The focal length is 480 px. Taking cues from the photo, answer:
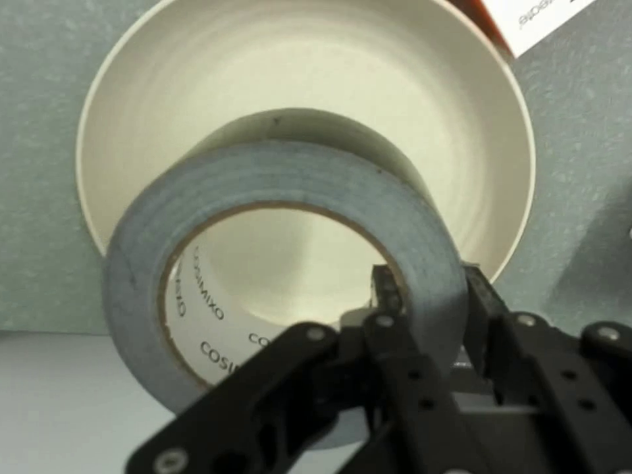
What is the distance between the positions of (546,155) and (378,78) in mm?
114

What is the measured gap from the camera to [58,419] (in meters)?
0.60

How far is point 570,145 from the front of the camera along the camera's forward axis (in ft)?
0.93

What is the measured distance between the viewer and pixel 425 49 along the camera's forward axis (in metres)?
0.25

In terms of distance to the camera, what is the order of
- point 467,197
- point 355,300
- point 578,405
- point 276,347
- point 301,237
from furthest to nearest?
1. point 355,300
2. point 301,237
3. point 467,197
4. point 276,347
5. point 578,405

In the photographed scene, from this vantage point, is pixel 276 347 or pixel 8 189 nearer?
pixel 276 347

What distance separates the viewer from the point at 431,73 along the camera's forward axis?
256 mm

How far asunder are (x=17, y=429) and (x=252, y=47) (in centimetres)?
56.0

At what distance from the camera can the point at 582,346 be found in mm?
118

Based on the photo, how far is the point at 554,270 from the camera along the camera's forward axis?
333 millimetres

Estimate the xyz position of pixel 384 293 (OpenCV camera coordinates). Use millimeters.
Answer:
(21, 17, 147)

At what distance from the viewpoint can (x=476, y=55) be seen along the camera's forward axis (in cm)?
23.1

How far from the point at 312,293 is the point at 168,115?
147mm

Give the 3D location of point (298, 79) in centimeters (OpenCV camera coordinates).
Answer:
(-0.9, -8.5, 26.2)

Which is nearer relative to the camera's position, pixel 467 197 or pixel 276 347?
pixel 276 347

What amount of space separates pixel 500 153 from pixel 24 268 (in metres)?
0.32

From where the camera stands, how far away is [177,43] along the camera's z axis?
9.57 inches

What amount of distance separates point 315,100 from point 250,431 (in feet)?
0.69

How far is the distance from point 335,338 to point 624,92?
0.812 feet

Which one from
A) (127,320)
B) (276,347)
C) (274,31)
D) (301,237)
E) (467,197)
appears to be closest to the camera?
(276,347)

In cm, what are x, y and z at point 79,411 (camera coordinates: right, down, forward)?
(-29.3, 21.7, 61.3)

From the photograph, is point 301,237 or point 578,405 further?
point 301,237

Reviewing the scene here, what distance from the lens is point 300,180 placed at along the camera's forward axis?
131 mm
